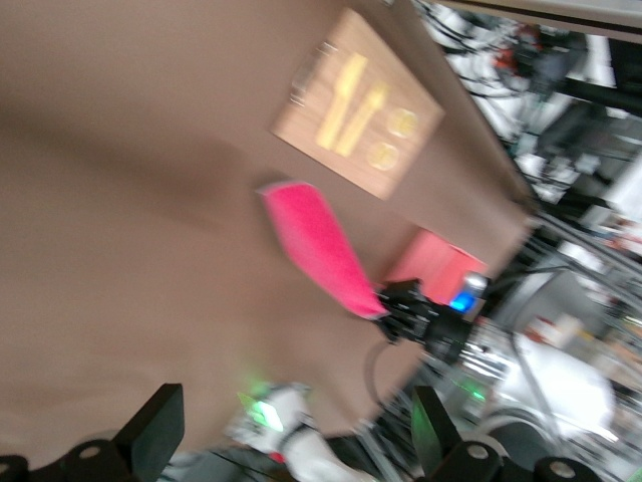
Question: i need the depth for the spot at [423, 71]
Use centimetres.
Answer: About 80.0 centimetres.

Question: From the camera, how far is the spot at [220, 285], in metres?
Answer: The depth is 0.817 metres.

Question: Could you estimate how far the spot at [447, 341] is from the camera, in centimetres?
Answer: 63.8 centimetres, roughly.

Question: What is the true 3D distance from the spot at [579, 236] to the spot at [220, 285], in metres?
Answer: They're about 1.210 metres apart.

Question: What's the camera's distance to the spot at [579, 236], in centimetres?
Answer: It's roughly 132.3 centimetres from the lens.

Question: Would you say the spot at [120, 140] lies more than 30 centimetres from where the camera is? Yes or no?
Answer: yes

